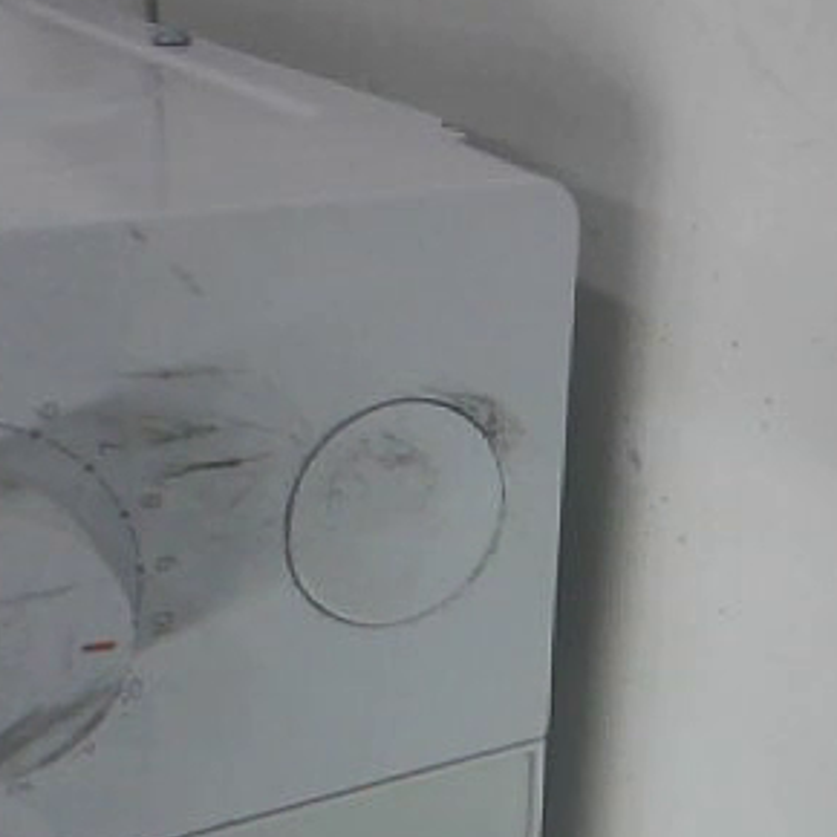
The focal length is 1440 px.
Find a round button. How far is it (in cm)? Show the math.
Location: (402, 494)
Edges: (309, 598), (478, 428)
Size in the image = √((478 - 309)² + (598 - 428)²) = 240 px
Actual size ≈ 3.4 cm
Depth = focal length · actual size / size in the image = 1440 · 3.4 / 240 = 20.4 cm
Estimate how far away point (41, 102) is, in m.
0.24
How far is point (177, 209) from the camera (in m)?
0.18
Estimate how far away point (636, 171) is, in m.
0.22
